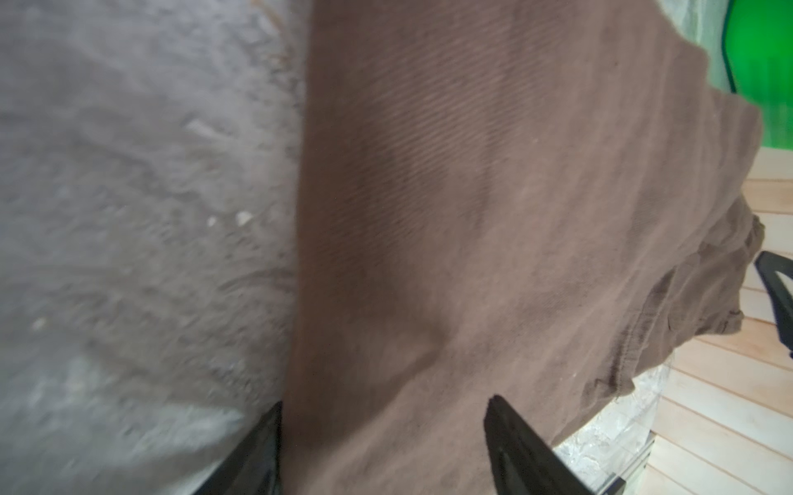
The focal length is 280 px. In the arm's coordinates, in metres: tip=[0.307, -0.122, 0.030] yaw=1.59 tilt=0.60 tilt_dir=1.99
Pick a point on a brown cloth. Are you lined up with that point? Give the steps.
Brown cloth: pixel (530, 234)
Where the gripper would land if lowered straight down: (357, 379)
Error right in the picture ≈ 0.047 m
Error up in the picture ≈ 0.056 m
Picture right, in the arm's axes = (cos(yaw), sin(yaw)) = (cos(1.59), sin(1.59)) = (-0.019, 1.000)
Picture up, in the arm's axes = (-sin(yaw), cos(yaw)) = (-1.000, -0.019)
Move = error right * picture right + error up * picture up = 0.047 * (-0.019, 1.000) + 0.056 * (-1.000, -0.019) = (-0.057, 0.046) m
Goal = tip + move = (0.307, -0.122) + (-0.057, 0.046) = (0.250, -0.076) m
Length of the move = sqrt((-0.057)^2 + 0.046^2) = 0.073 m
Lined up (within 0.02 m)? 0.073 >= 0.02, so no
